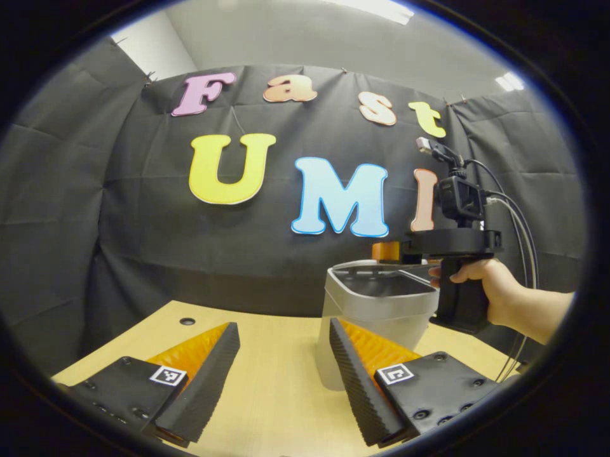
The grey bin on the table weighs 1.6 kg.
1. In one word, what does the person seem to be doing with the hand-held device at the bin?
Grasping
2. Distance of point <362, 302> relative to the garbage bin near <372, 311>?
1.1in
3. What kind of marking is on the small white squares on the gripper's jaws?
Black-and-white square tag patterns
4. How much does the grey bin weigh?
The grey bin weighs 1.6 kg.
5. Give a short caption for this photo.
Hand-held gripper at a bin beneath colorful letters
